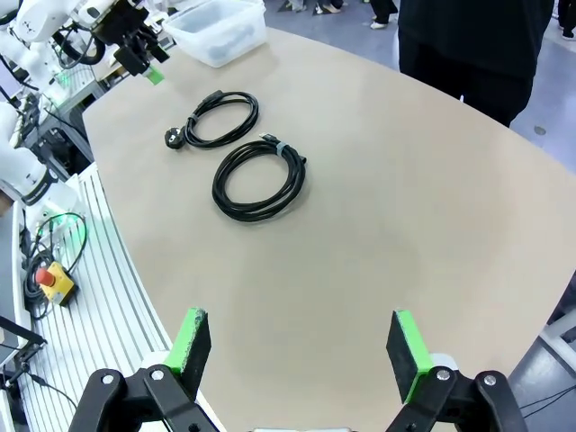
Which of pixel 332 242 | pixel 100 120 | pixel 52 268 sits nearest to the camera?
pixel 332 242

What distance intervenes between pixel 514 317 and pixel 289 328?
0.873 feet

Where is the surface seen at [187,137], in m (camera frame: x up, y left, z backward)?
(0.166, 0.197, -0.591)

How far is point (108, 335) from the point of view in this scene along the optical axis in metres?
0.583

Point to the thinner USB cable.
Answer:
(281, 149)

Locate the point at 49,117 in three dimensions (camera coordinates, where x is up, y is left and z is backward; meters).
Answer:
(0.608, 1.382, -1.427)

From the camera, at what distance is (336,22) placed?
8.804ft

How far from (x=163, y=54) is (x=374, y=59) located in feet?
6.696

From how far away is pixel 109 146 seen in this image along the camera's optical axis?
69.3cm

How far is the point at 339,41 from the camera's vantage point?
242.6 cm

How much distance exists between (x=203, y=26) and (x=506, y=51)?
88.2 centimetres

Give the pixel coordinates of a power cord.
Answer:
(255, 110)

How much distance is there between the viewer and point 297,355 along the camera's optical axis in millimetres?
344

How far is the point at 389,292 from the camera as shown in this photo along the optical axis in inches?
14.14

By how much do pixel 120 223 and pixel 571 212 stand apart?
73.2 cm

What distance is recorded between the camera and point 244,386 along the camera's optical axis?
33.7cm

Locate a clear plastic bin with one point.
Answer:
[220, 27]

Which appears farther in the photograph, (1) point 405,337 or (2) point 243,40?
(2) point 243,40

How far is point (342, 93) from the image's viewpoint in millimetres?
574

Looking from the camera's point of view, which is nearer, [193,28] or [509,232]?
[509,232]
